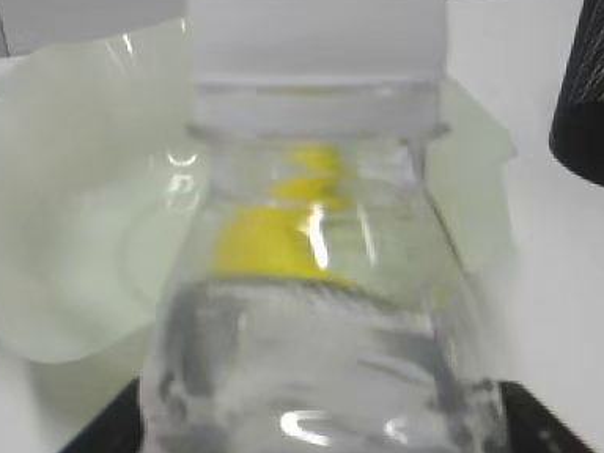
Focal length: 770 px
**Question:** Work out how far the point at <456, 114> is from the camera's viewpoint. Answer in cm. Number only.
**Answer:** 31.2

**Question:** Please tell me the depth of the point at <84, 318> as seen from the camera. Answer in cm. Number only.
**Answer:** 26.7

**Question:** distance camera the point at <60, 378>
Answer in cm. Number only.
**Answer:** 26.1

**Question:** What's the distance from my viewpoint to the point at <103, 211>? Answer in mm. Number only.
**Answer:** 328

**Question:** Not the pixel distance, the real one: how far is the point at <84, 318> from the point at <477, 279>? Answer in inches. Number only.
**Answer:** 6.0

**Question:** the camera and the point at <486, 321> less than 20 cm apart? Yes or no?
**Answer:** no

